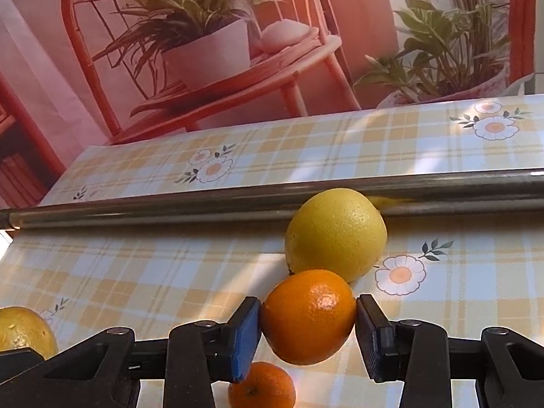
Input: 10 mm wide hole, the small orange at pixel [310, 312] pass or not
(yes/no)
Output: no
Input: Which one is closer up, the large yellow citrus at pixel [336, 233] or the small orange at pixel [310, 312]?
Output: small orange
